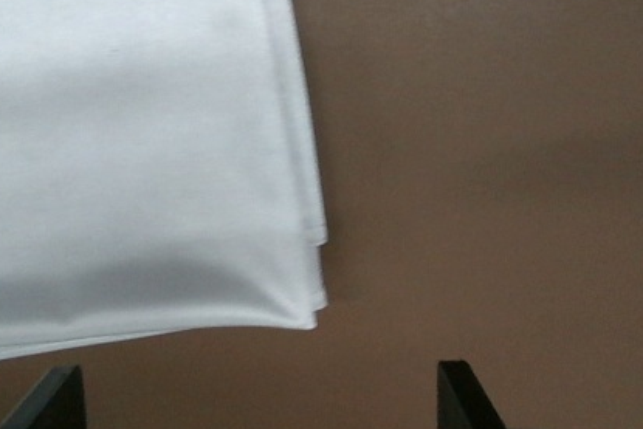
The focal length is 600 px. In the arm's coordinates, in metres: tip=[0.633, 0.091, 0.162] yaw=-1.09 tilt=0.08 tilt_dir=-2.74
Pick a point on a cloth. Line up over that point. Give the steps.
Cloth: at (59, 154)
Going straight down, the gripper lands at: (281, 208)
Offset right in the picture ≈ -0.115 m
Offset up in the picture ≈ 0.030 m
Picture right, in the arm's axes = (cos(yaw), sin(yaw)) = (cos(-1.09), sin(-1.09)) = (0.462, -0.887)
Picture up, in the arm's axes = (-sin(yaw), cos(yaw)) = (0.887, 0.462)
Move = offset right × picture right + offset up × picture up = -0.115 × (0.462, -0.887) + 0.030 × (0.887, 0.462) = (-0.027, 0.116) m
Goal = tip + move = (0.633, 0.091) + (-0.027, 0.116) = (0.606, 0.207) m
Length of the move = √((-0.027)² + 0.116²) = 0.119 m
Lined up already (within 0.02 m)? 0.119 ≥ 0.02, so no
